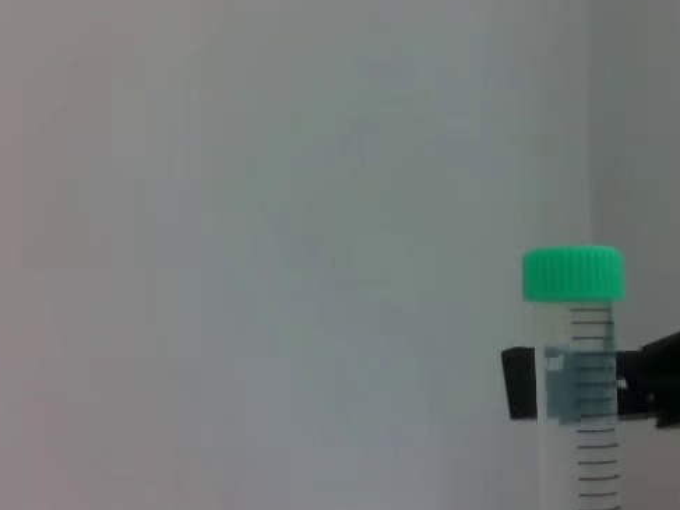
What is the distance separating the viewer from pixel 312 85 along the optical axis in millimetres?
516

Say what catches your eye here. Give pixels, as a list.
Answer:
- tube (585,456)

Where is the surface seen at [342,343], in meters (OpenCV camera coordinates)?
(0.002, 0.054, 0.521)

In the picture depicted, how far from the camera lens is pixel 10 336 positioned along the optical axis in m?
0.373

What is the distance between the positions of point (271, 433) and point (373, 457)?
90 millimetres

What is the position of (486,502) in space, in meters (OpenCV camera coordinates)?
(0.110, 0.186, 0.639)

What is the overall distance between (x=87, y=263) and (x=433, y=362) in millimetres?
274

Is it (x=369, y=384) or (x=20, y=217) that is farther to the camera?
(x=369, y=384)

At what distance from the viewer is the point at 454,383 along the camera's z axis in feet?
2.005

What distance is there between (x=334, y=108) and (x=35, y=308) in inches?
9.01

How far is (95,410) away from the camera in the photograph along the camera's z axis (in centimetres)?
40.1

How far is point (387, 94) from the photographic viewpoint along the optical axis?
57.2 cm

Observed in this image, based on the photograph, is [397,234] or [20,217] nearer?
[20,217]

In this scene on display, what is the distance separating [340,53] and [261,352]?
0.197 m

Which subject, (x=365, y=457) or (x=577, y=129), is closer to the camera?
(x=365, y=457)

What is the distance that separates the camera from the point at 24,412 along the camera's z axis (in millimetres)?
376

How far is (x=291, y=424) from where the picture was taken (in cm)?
48.7

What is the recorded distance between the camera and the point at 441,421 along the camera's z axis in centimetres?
59.6
